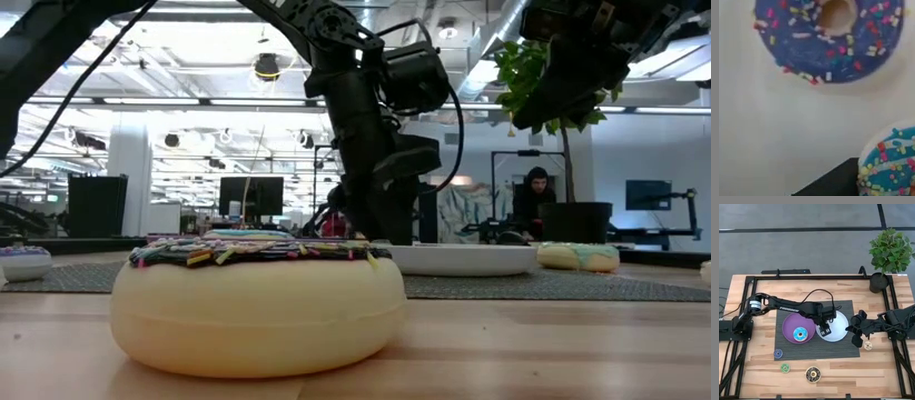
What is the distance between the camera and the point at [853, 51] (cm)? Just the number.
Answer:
9.3
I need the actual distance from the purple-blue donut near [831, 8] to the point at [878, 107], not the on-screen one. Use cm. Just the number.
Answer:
3.4
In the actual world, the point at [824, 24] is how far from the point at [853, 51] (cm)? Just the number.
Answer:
1.3
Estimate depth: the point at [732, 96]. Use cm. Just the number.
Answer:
10.2
